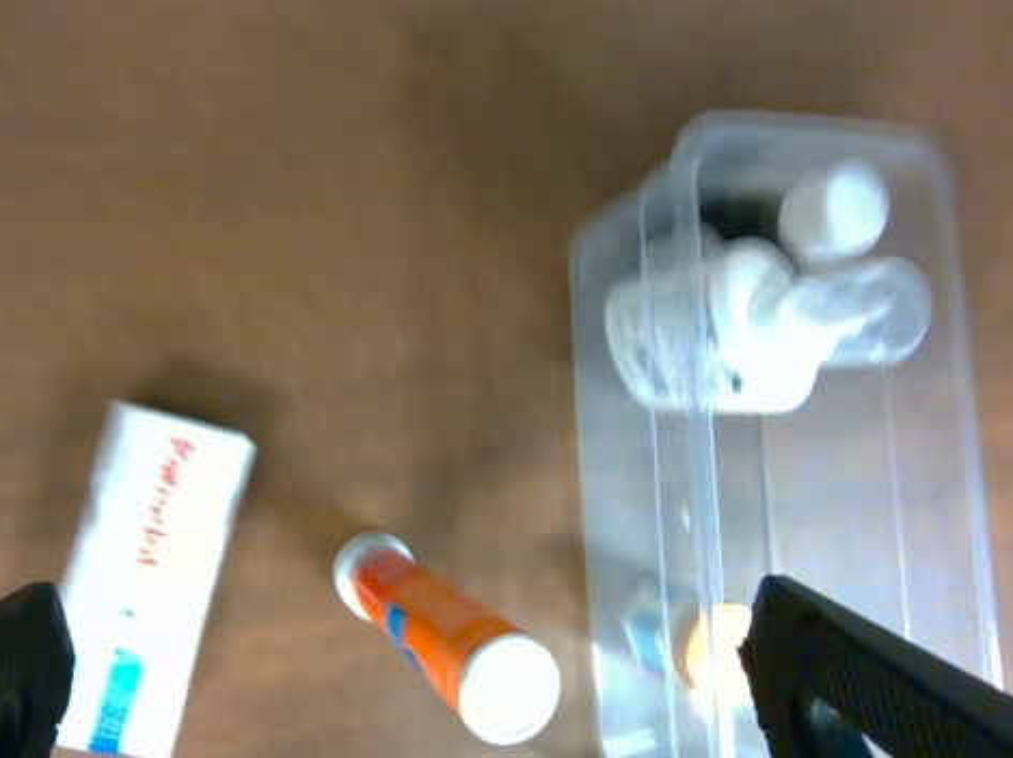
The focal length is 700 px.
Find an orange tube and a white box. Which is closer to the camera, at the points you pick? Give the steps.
Orange tube: at (487, 664), depth ≈ 17.7 cm
White box: at (169, 476), depth ≈ 26.0 cm
Comparison: 17.7 < 26.0
Closer to the camera: orange tube
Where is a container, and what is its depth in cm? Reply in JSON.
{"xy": [828, 491], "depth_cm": 38.1}
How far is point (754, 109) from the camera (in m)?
0.387
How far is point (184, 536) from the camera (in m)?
0.259
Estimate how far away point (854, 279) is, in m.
0.237
